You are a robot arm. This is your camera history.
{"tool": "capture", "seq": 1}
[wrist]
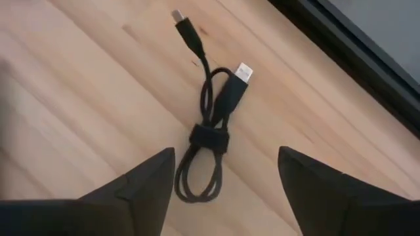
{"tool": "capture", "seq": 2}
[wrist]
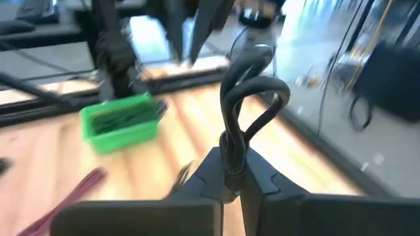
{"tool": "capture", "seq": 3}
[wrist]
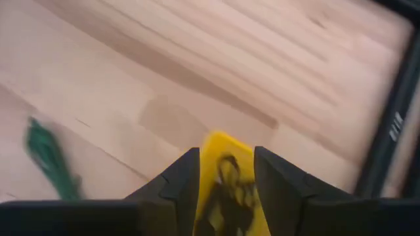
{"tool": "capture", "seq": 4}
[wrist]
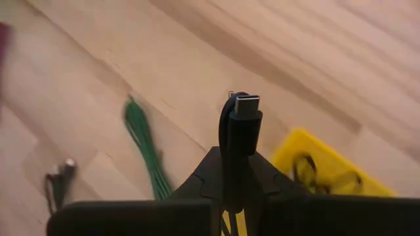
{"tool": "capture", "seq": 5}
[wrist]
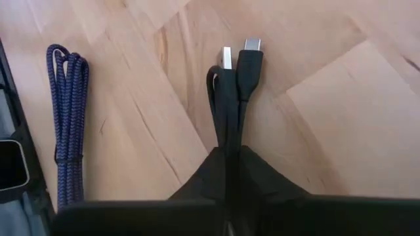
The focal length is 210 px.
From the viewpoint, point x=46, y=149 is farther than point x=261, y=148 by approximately 0.077m.
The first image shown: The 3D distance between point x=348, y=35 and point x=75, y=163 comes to 0.236m.
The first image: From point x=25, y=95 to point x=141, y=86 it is 0.078m.
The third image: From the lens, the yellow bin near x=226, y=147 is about 0.206m away.
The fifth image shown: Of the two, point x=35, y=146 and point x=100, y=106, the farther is point x=35, y=146.
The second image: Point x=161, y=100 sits 0.469m from the camera.
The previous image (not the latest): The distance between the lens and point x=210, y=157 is 0.091m.
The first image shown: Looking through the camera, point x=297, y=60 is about 0.183m away.
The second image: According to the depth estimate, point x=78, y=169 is 0.418m from the camera.
